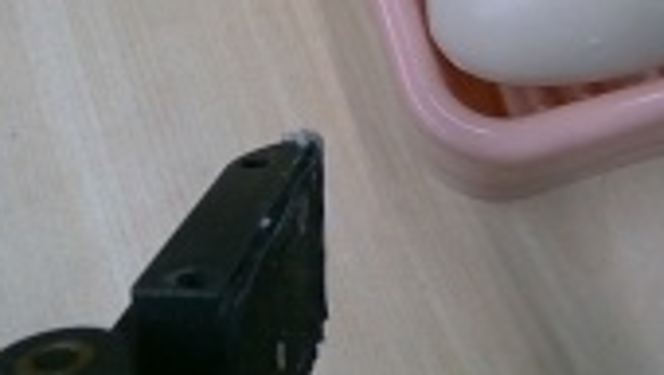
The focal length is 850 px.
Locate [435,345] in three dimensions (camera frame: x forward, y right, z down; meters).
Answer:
(0.175, 0.022, 0.032)

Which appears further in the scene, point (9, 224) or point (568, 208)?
point (9, 224)

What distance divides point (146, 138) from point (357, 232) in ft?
0.168

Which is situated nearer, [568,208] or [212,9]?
[568,208]

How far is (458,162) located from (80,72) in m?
0.093

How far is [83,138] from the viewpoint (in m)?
0.196

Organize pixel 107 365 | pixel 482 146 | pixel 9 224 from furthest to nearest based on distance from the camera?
pixel 9 224 > pixel 482 146 > pixel 107 365

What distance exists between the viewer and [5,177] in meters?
0.198

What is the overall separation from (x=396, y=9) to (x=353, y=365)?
0.073 metres

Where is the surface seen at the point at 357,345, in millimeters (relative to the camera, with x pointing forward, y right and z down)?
(178, 6, 32)

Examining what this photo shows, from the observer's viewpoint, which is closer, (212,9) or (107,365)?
(107,365)

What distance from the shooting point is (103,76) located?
0.198m

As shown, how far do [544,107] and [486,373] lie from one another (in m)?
0.056

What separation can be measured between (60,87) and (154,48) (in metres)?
0.022

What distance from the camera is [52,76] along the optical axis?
0.657ft

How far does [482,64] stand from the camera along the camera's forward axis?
14.6cm

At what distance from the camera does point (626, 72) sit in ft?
0.468

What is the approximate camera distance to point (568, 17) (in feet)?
0.450

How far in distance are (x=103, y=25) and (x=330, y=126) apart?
0.058 metres

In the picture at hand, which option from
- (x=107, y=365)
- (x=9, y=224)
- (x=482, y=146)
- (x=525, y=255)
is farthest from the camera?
(x=9, y=224)

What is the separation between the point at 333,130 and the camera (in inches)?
7.34

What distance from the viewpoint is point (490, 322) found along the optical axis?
0.174m

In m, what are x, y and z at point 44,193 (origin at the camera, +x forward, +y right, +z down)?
(0.196, -0.061, 0.001)
